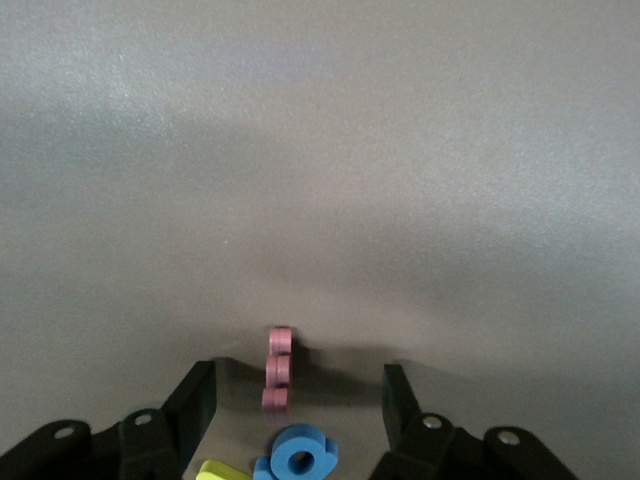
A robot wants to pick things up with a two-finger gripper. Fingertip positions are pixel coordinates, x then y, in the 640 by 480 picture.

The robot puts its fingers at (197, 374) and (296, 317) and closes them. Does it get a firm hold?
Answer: No

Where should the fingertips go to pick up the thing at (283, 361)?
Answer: [[239, 362], [320, 366]]

